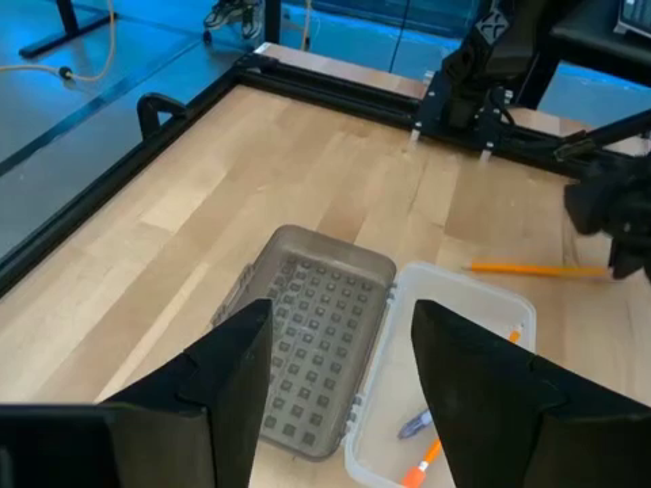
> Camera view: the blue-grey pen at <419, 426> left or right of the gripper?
right
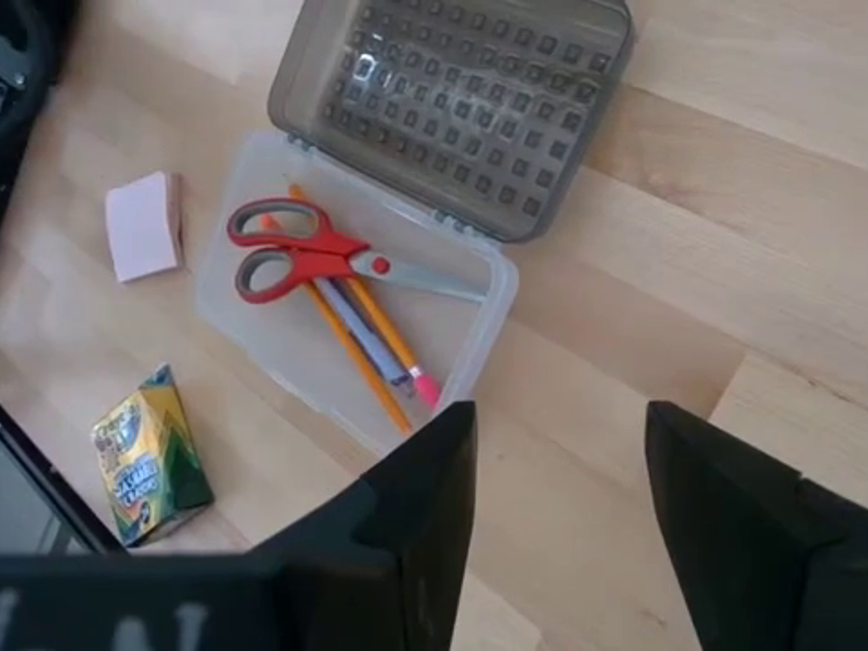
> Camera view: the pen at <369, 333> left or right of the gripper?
left
